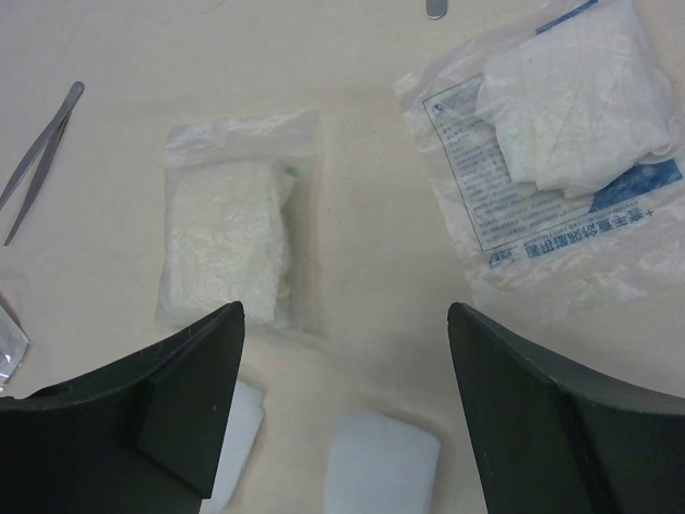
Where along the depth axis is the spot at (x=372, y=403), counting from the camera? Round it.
0.20 m.
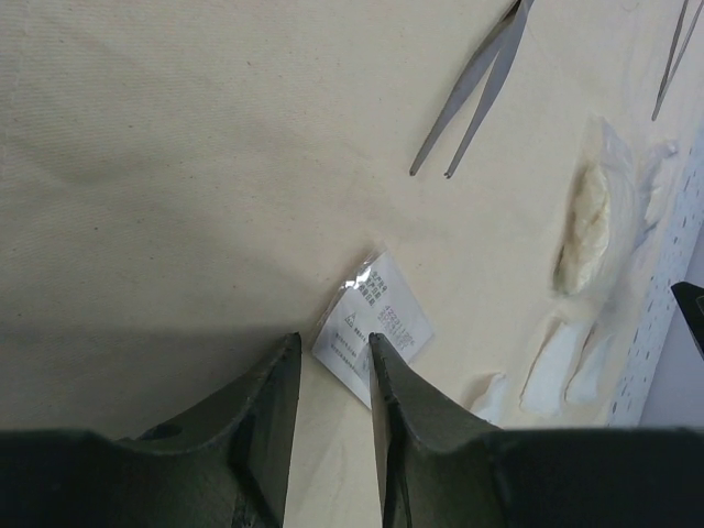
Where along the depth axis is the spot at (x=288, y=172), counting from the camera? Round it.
0.13 m.
